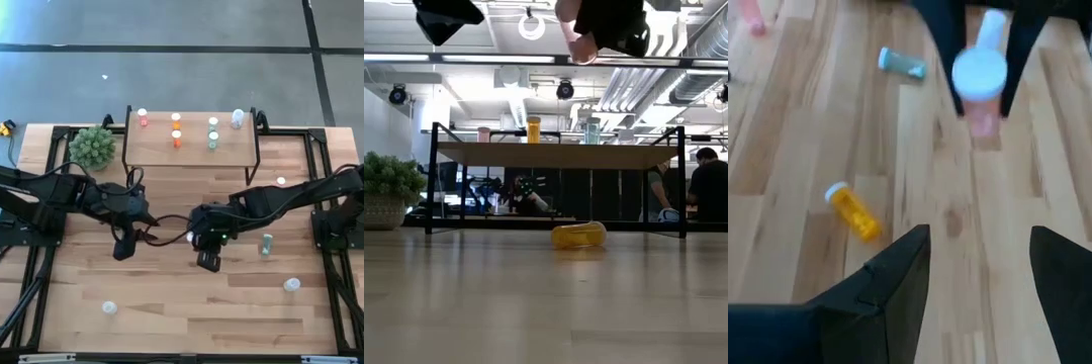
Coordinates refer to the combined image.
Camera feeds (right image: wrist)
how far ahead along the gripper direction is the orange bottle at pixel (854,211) about 20.1cm
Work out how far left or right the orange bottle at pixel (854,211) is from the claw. left 11.2cm
